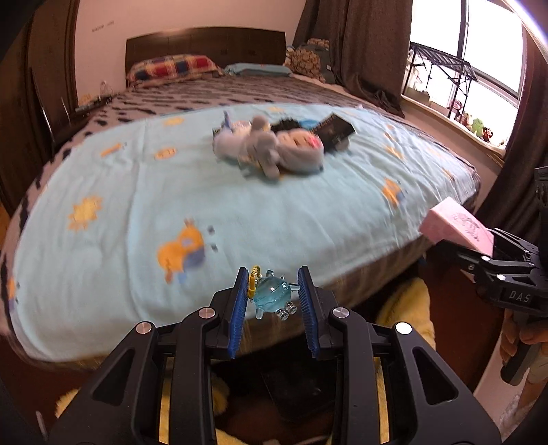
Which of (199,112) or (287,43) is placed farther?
(287,43)

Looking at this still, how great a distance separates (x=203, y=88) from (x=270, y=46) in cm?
119.8

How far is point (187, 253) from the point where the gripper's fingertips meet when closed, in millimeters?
93

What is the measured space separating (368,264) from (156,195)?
0.272 metres

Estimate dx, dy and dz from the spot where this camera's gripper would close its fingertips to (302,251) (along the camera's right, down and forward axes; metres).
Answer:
(0.028, -0.004, 0.073)

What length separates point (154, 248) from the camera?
176 millimetres

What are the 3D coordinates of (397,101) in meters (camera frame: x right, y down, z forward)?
(0.823, -0.794, 1.063)

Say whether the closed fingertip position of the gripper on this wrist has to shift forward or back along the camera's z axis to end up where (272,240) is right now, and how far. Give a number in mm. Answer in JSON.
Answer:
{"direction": "forward", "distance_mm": 73}

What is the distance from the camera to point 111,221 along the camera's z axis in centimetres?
19.2

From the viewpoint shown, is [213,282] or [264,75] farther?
[264,75]

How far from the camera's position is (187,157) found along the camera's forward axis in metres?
0.304

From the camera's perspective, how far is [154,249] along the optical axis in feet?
0.574

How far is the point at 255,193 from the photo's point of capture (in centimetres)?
24.6

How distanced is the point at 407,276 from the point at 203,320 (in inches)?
30.50

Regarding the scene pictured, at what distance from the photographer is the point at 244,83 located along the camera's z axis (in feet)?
3.323

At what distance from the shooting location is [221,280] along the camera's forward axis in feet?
0.570

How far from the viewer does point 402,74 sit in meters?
0.913

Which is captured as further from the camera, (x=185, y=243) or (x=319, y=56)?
(x=319, y=56)

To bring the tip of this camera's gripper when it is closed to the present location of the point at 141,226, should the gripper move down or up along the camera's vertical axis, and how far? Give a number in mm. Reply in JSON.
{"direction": "up", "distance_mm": 29}

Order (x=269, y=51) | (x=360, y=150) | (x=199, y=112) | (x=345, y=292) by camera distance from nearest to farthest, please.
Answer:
(x=345, y=292), (x=360, y=150), (x=199, y=112), (x=269, y=51)

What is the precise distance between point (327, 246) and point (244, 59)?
1993 millimetres

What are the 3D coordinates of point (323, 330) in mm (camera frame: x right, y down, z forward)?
(18, 40, 67)

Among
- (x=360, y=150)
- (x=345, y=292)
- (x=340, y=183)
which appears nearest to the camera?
(x=345, y=292)

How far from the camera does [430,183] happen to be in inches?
12.89

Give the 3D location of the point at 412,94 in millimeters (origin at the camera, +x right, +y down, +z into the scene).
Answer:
(1107, -1009, 1186)

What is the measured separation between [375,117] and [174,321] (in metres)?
0.896

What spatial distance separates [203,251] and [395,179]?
12.04 inches
